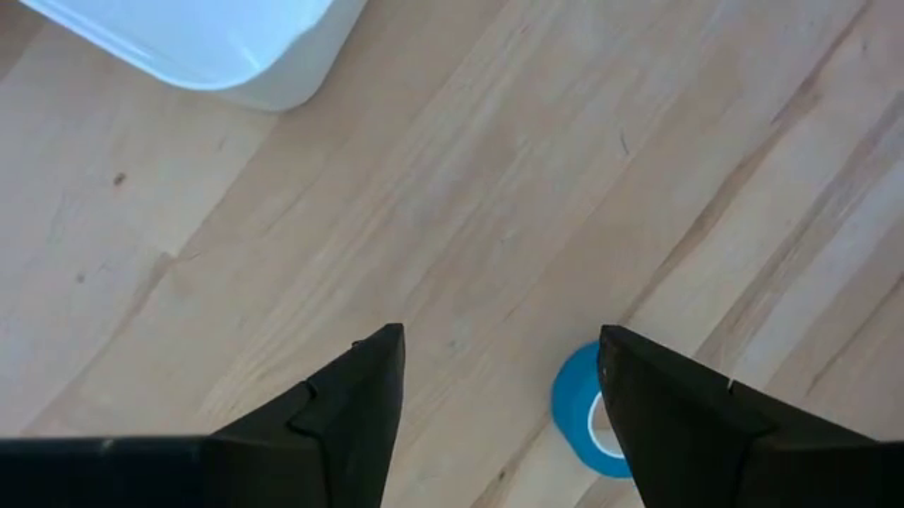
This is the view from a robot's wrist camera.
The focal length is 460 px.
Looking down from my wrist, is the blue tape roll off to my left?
no
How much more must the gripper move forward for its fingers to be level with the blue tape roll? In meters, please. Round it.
0.09 meters
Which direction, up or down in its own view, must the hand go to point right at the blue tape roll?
down
